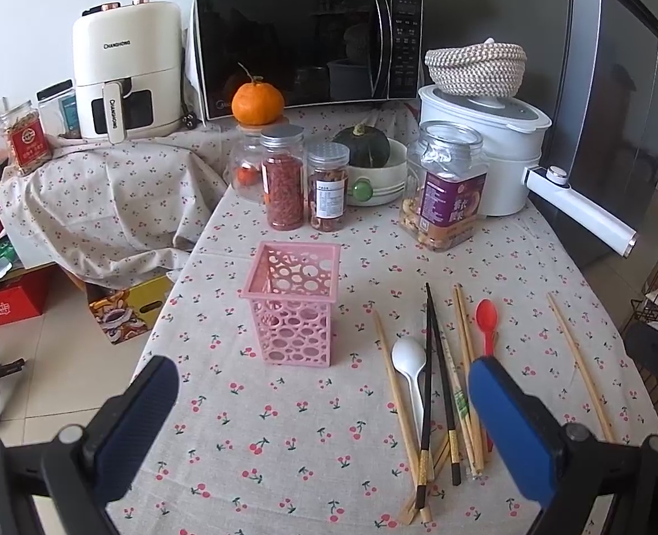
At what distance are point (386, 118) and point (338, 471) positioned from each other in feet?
2.34

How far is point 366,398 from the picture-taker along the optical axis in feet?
1.00

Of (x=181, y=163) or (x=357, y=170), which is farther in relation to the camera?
(x=181, y=163)

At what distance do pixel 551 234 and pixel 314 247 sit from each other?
0.44 metres

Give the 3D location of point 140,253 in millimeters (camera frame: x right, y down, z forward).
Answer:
(-399, -28, 658)

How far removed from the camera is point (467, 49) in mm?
412

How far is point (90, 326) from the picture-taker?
73.5cm

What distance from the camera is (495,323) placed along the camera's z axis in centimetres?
36.3

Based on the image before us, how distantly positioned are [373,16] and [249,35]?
0.24 meters

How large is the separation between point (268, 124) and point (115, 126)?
287 millimetres

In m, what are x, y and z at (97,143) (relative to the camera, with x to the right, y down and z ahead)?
(-0.460, -0.245, 0.542)

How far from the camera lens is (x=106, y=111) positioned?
471mm

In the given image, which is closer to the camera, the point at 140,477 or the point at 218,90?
the point at 140,477

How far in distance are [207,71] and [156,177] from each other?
220 mm

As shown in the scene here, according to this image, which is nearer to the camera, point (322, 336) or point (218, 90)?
point (322, 336)

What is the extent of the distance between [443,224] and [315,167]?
0.610 ft

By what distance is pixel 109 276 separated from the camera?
64.3cm

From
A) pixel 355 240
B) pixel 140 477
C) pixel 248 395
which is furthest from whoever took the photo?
pixel 355 240

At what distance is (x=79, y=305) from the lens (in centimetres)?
78.3

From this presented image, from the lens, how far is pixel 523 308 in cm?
38.9

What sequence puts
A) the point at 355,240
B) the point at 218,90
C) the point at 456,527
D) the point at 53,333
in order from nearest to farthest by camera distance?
1. the point at 456,527
2. the point at 355,240
3. the point at 218,90
4. the point at 53,333

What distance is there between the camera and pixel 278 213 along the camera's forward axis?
0.49 meters

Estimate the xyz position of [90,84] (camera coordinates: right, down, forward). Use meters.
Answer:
(-0.455, -0.350, 0.476)
